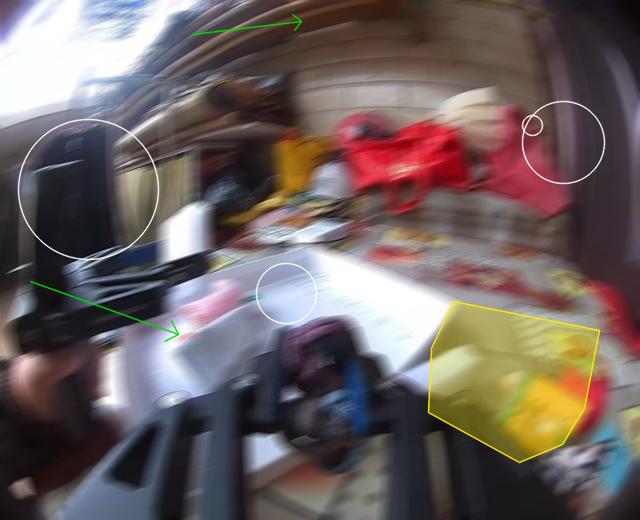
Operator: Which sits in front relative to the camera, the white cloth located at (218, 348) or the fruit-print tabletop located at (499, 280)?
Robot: white cloth
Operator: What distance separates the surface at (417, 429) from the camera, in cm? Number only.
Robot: 5.4
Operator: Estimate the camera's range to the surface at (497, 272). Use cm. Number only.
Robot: 39.7
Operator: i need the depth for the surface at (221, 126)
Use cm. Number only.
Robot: 75.8
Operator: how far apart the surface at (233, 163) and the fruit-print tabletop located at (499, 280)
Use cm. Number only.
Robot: 119.5
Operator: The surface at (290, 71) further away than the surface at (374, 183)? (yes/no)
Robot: Yes.
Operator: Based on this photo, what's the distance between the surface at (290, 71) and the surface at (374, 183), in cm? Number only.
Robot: 88.7
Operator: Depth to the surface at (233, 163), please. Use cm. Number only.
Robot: 110.4
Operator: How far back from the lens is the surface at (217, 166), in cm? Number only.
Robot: 109.7
